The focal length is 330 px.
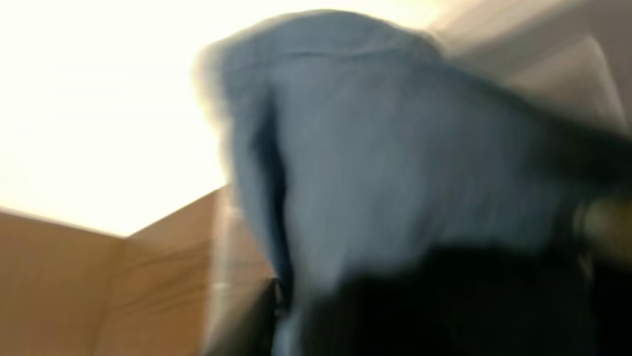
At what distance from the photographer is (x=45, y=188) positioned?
0.489 metres

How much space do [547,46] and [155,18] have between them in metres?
0.289

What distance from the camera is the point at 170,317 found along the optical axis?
0.441 metres

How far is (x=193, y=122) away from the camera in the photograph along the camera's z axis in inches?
13.85

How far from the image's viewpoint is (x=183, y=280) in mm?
454

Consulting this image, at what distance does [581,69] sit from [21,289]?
773mm

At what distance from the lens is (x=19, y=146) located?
1.287 ft

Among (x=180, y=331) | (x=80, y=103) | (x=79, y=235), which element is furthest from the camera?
(x=79, y=235)

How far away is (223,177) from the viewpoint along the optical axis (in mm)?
459

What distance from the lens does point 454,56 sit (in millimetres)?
273

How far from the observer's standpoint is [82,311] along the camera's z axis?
22.87 inches

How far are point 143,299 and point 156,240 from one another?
9.6cm

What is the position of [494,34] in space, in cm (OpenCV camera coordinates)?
(14.3, -11.5, 25.8)

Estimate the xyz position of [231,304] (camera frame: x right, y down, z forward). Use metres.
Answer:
(-0.094, 0.141, 0.365)

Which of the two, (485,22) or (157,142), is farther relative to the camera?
(157,142)

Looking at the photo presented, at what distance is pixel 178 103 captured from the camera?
0.325 metres

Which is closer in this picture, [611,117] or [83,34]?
[611,117]

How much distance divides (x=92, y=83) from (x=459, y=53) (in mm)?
330

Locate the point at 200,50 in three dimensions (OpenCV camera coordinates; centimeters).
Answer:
(-9.6, -10.6, 27.0)

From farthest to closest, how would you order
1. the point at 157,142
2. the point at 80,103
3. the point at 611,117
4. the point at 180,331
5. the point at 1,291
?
1. the point at 1,291
2. the point at 180,331
3. the point at 157,142
4. the point at 80,103
5. the point at 611,117

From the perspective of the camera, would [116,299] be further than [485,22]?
Yes

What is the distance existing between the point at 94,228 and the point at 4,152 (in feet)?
0.873

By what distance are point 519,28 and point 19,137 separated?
522mm
